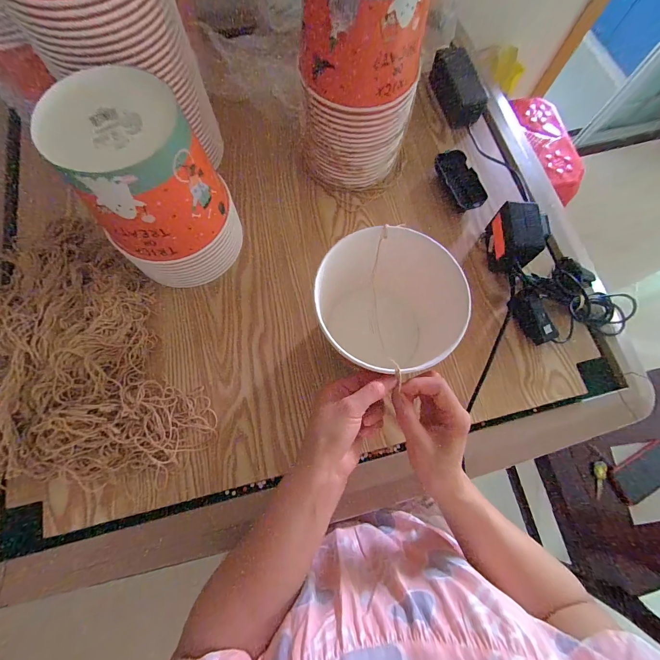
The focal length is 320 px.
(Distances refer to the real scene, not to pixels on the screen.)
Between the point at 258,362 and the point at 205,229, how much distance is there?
18.3 cm

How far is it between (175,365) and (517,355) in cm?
47.5

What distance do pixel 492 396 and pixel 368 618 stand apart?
29.6cm

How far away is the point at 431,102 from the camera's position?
585 millimetres

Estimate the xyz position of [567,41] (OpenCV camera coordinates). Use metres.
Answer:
(0.777, -0.943, 1.043)

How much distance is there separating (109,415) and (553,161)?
1067 millimetres

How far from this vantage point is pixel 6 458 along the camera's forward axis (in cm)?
36.2

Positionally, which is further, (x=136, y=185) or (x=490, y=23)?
(x=490, y=23)

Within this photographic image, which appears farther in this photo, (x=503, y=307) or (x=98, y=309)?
(x=503, y=307)

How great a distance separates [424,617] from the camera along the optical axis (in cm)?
26.3

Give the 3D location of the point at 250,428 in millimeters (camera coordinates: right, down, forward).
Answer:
(-103, 128, 414)

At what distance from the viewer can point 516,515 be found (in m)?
0.924

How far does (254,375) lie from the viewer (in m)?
0.433

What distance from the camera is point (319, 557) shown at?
36.7cm

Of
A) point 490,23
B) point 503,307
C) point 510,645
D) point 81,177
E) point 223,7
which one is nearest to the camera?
point 510,645

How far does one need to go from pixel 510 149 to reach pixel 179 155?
1.845ft

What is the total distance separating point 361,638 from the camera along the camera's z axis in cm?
24.9

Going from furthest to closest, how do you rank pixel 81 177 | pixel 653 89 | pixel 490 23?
pixel 653 89
pixel 490 23
pixel 81 177

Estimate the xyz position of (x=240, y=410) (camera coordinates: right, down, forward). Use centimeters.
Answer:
(-11.7, 10.6, 41.9)

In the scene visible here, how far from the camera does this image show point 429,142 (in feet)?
1.857

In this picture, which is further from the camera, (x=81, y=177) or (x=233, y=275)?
(x=233, y=275)

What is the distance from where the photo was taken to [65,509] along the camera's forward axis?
14.76 inches

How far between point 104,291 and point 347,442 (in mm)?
372
